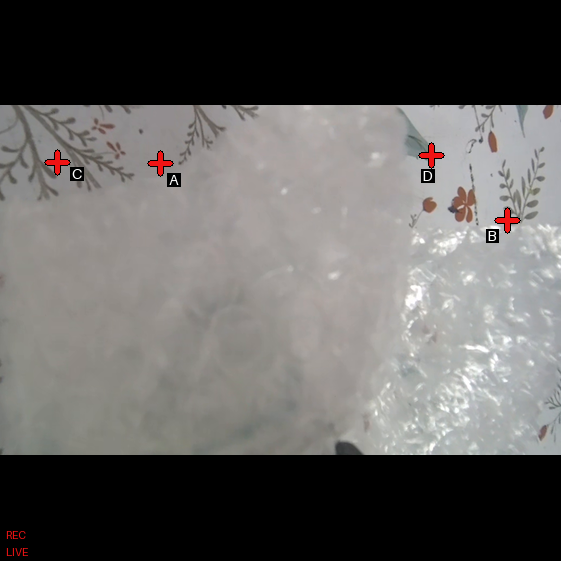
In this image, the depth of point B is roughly two hundred six millimetres.
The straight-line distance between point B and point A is one hundred seventy-five millimetres.
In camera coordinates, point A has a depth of one hundred fourteen millimetres.
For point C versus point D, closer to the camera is point C.
